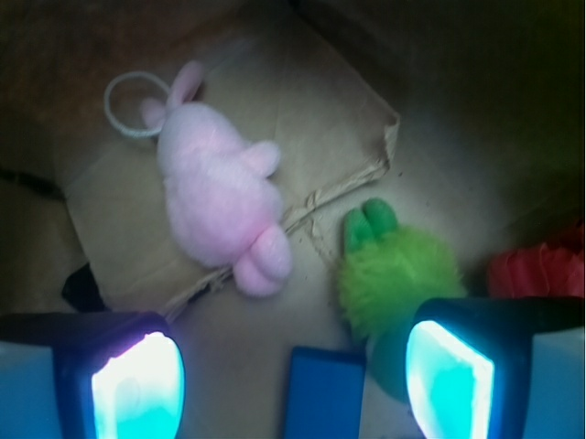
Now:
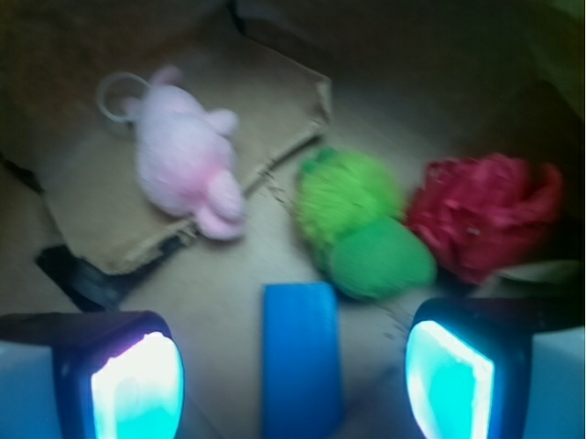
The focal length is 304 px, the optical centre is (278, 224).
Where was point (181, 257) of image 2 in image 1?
[211, 301]
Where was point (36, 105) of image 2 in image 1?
[47, 109]
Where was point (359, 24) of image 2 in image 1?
[455, 44]
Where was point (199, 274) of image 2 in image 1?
[226, 322]
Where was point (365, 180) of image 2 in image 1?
[425, 279]
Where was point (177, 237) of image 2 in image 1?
[209, 284]
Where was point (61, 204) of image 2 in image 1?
[85, 220]
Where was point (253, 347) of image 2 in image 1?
[275, 403]
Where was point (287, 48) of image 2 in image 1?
[352, 45]
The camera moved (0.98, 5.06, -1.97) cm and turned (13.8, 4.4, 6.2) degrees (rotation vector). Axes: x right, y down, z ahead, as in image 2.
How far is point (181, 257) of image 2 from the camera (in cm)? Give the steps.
In image 1: (211, 301)
Lens distortion: small
With the camera's turn undone = (211, 301) rotated by (-13.8, -4.4, -6.2) degrees = (192, 398)
Parallax in y = 398 - 257 = 141 px
Pixels from centre = 398 - 224 = 174 px
Depth = (focal length × move down - pixels from centre × move ahead) / parallax = (304 × 5.06 - 174 × (-1.97)) / 141 = (1538.24 - (-342.78)) / 141 = 1881.02 / 141 = 13.3 cm
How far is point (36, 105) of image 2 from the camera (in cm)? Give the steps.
In image 1: (47, 109)
Lens distortion: too large to triangulate
Depth by eye ≈ 13.9 cm
